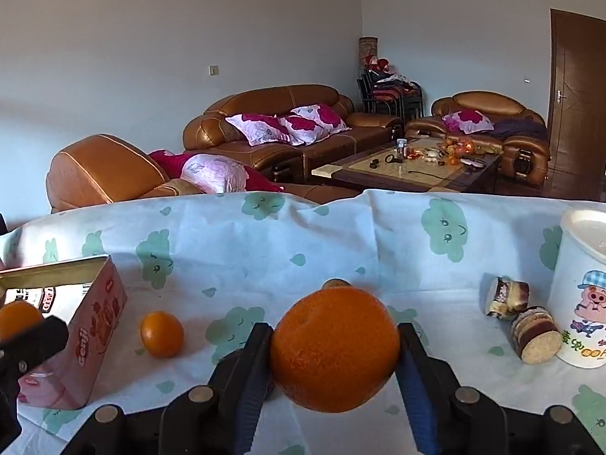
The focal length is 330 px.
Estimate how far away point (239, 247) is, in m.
0.298
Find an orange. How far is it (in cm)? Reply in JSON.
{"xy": [334, 347], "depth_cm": 9.6}
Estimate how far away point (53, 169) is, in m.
1.175
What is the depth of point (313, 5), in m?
3.165
